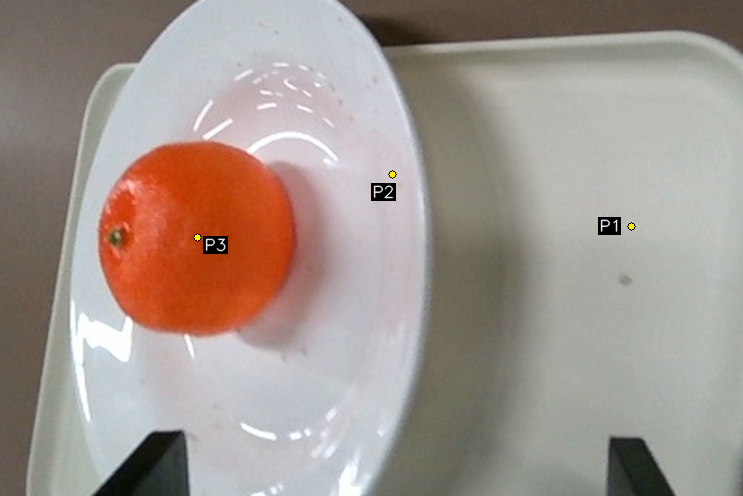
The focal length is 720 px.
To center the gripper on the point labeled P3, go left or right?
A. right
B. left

B. left

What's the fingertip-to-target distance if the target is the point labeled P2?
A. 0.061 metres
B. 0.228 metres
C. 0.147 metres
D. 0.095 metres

D. 0.095 metres

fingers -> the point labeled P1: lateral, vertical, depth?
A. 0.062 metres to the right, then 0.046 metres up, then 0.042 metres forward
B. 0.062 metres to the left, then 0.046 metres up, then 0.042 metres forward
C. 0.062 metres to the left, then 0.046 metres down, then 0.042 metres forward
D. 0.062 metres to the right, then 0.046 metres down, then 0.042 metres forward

A. 0.062 metres to the right, then 0.046 metres up, then 0.042 metres forward

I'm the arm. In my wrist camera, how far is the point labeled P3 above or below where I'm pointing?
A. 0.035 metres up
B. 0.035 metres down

A. 0.035 metres up

